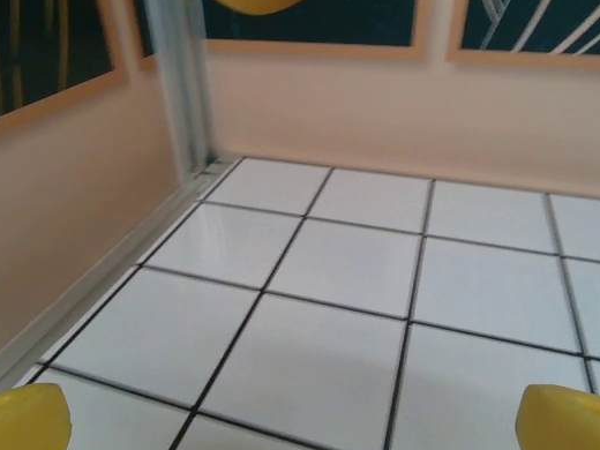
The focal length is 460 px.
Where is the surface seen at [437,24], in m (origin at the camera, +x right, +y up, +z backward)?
(0.123, 0.178, -0.414)

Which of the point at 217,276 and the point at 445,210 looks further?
the point at 445,210

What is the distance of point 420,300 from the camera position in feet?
0.998

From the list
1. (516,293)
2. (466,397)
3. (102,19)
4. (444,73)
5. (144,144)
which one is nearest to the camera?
(466,397)

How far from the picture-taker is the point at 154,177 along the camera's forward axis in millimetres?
480

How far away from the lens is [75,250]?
368 millimetres

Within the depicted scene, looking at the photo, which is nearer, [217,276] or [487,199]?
[217,276]

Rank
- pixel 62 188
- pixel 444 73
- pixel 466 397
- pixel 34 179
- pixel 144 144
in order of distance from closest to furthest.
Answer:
pixel 466 397, pixel 34 179, pixel 62 188, pixel 444 73, pixel 144 144

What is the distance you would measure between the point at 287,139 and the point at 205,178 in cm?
10.2

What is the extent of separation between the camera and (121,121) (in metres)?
0.426

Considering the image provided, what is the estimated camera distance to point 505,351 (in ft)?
0.875

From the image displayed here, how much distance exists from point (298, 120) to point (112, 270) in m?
0.258

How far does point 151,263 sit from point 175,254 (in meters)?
0.020

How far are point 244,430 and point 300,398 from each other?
3.4cm

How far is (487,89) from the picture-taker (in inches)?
16.84

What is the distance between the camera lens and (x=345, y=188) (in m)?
0.436

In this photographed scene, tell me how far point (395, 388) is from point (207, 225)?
211 millimetres

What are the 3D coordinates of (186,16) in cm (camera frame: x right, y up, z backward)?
(-11.5, 21.0, -46.1)

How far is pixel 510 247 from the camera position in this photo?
353mm

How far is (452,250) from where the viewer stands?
0.351 meters

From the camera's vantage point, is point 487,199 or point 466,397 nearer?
point 466,397

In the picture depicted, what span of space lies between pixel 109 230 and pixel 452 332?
304 mm

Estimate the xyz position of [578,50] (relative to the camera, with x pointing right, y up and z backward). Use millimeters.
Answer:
(234, 147, -392)
